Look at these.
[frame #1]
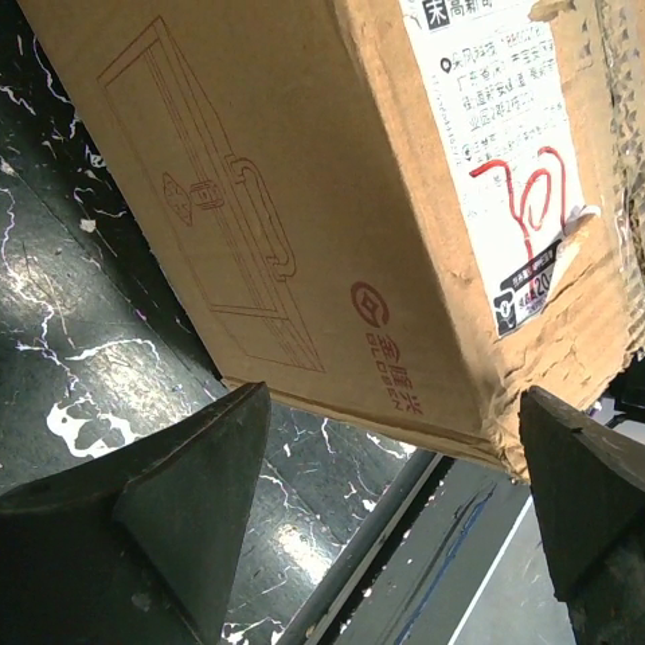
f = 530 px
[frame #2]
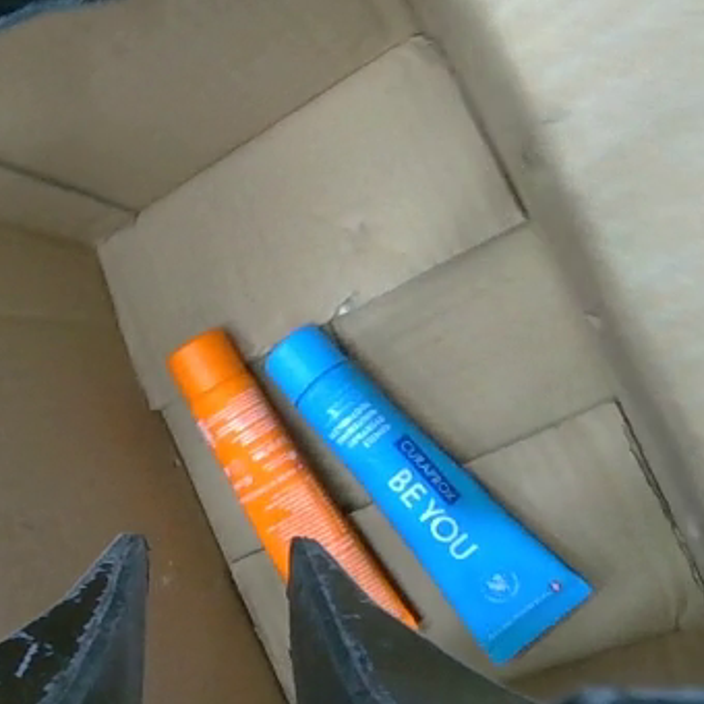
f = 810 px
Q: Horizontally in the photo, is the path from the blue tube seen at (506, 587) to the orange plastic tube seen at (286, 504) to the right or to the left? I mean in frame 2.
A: left
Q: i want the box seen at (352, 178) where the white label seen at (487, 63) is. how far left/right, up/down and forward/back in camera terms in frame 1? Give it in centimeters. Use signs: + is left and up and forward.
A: -3, +3, +1
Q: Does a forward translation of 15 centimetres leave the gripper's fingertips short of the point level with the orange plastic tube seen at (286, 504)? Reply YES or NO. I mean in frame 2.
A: NO
